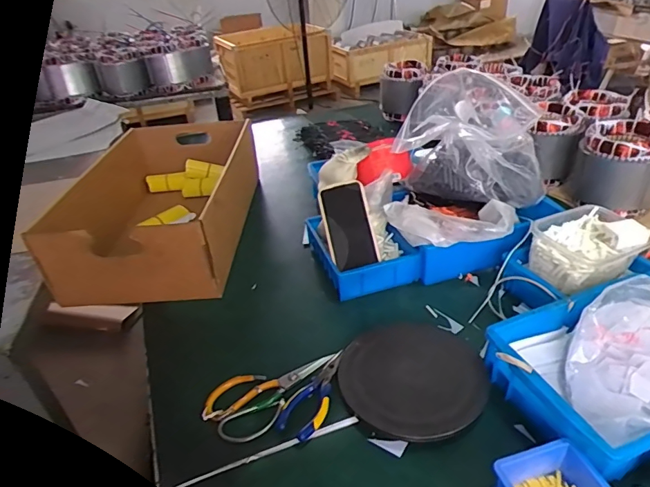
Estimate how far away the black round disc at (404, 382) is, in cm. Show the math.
Edges: (337, 382), (489, 382)
Physical span ~ 20.6 cm
Span in the image = 489 - 337 = 152 px
Focal length ~ 470 px
Distance = focal length * physical span / span in the image = 470 * 20.6 / 152 = 63.7 cm
